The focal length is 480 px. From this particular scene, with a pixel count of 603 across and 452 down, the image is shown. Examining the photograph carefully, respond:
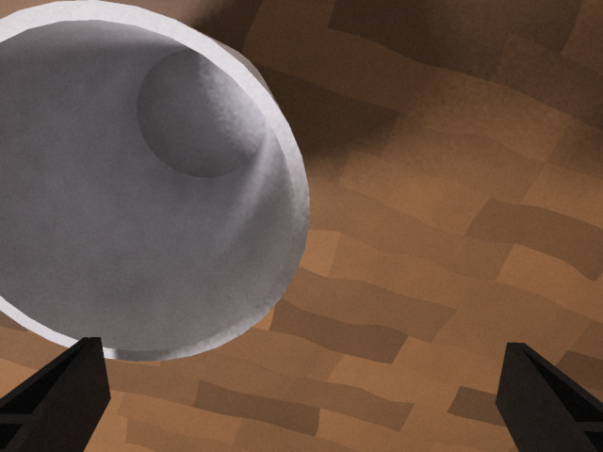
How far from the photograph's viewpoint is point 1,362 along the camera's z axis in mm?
227

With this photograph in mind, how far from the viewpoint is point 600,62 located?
173 millimetres

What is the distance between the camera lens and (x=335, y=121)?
181 millimetres

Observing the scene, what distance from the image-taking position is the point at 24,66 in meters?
0.10

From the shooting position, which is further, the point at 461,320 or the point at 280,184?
the point at 461,320

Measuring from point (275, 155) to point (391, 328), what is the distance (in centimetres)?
11.9

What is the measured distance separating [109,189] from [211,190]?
37 mm

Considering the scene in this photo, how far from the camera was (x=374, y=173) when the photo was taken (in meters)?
0.19

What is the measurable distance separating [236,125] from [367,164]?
5.3 cm

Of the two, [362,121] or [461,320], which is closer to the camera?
[362,121]

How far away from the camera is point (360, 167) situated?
189mm

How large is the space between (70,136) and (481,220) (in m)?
0.16

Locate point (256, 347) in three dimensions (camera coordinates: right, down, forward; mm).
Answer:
(-21, 57, 225)

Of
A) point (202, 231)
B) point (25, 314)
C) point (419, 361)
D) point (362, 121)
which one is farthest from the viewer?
point (419, 361)

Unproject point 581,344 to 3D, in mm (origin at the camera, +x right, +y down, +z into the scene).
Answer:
(132, 56, 226)

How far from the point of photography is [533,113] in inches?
7.10

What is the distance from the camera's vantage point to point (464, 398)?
239mm

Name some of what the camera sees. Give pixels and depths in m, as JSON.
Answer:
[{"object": "cup", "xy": [140, 183], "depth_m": 0.165}]
